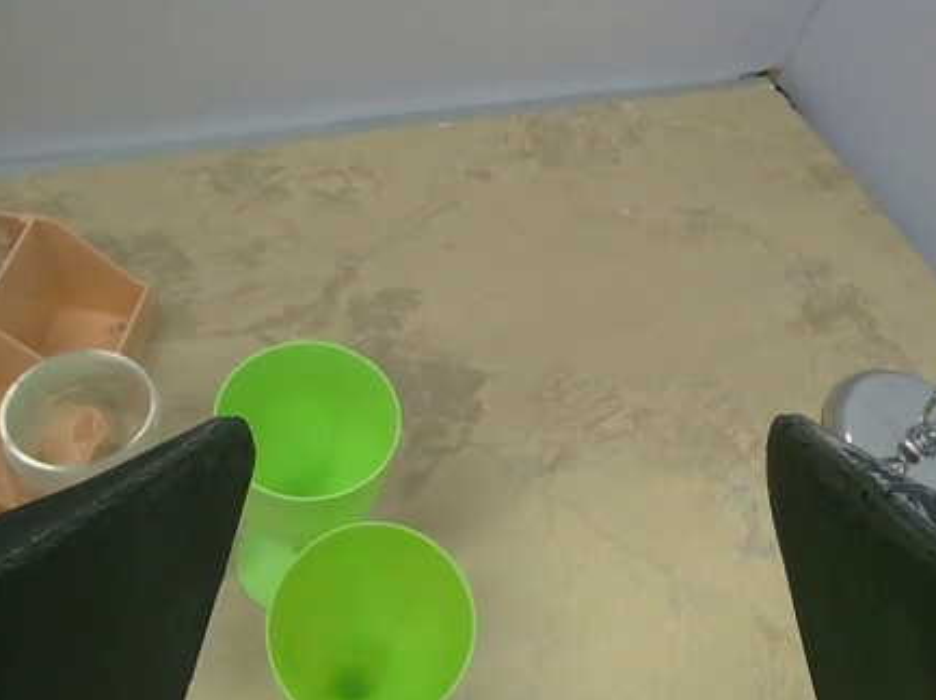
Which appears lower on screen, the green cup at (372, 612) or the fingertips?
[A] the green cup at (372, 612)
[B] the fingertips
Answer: [A] the green cup at (372, 612)
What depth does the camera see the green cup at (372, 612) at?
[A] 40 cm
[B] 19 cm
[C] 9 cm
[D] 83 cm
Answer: [A] 40 cm
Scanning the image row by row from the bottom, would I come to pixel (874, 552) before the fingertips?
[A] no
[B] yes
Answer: [B] yes
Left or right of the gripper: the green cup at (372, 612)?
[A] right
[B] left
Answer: [B] left
